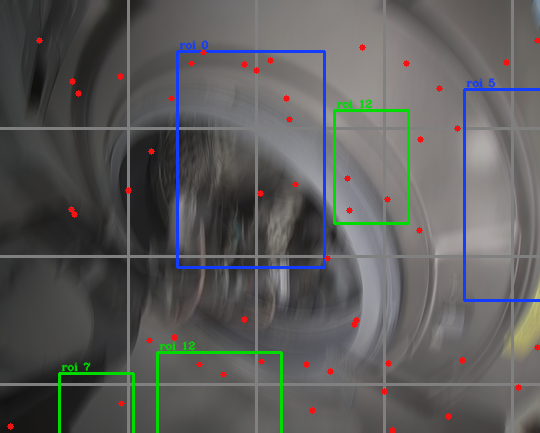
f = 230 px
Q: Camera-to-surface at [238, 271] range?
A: Around 24.1 cm
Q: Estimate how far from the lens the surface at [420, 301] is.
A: Around 12.5 cm
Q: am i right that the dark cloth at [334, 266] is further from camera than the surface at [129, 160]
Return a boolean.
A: True
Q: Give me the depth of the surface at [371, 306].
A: Around 13.9 cm
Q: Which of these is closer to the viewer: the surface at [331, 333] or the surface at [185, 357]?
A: The surface at [331, 333]
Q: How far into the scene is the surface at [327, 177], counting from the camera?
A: Around 11.4 cm
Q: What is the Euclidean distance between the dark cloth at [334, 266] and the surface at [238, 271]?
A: Around 14.5 cm
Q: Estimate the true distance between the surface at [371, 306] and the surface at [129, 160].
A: Around 24.3 cm
